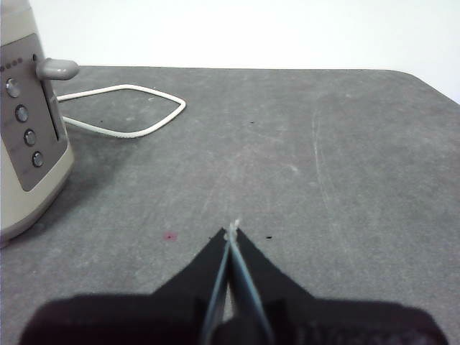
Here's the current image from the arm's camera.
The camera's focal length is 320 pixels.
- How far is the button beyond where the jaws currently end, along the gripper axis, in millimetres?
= 131
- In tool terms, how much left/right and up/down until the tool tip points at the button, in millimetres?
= left 164 and up 43
